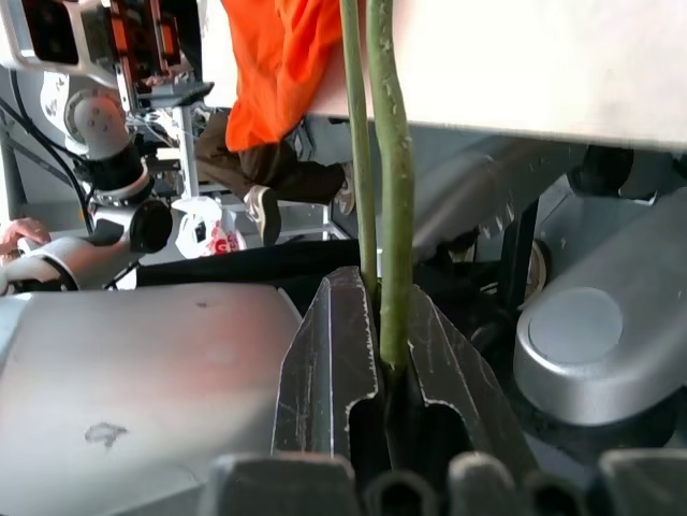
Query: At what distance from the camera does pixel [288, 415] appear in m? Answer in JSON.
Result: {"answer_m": 0.059}
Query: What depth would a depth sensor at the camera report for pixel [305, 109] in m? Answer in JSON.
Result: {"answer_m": 0.304}
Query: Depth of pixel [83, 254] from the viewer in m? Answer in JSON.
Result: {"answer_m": 0.398}
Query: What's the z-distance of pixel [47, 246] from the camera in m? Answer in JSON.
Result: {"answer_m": 0.395}
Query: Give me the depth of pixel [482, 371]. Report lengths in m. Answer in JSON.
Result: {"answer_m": 0.064}
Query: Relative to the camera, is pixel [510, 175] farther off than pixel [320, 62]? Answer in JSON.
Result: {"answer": true}
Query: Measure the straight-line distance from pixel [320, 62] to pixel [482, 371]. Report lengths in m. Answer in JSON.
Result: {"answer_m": 0.242}
